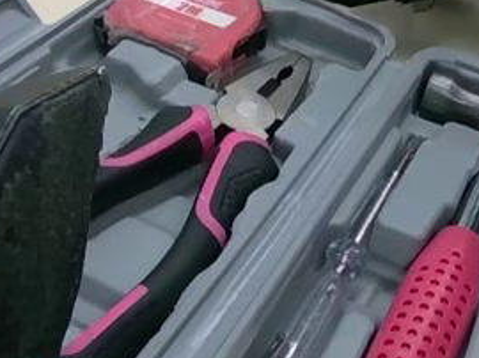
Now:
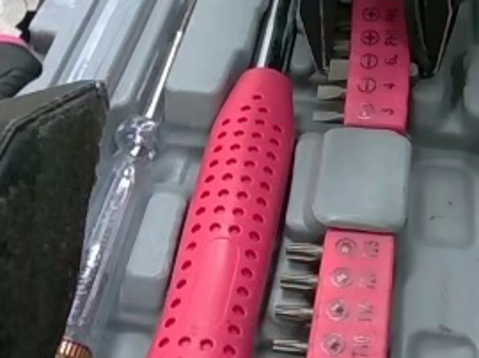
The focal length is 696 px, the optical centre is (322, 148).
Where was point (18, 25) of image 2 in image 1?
[266, 130]
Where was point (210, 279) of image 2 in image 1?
out of view
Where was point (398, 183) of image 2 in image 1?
out of view
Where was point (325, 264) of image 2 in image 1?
out of view
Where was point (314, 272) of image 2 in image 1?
out of view
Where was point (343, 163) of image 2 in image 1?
out of view
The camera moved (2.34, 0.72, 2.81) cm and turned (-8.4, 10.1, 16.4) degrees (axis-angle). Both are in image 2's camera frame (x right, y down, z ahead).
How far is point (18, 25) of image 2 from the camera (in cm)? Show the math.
Match in image 1: (266, 130)
Lens distortion: small
Without the rotation = (266, 130) rotated by (8.4, -10.1, -16.4) degrees = (121, 61)
Parallax in x = 121 - 18 = 103 px
Pixels from centre = 121 - 322 = -201 px
Depth = (focal length * move right - pixels from centre * move ahead) / parallax = (696 * 2.34 - (-201) * 2.81) / 103 = (1628.64 - (-564.81)) / 103 = 2193.45 / 103 = 21.3 cm
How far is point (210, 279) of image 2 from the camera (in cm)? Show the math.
Match in image 1: out of view, so can't triangulate
Estimated depth: about 15.3 cm
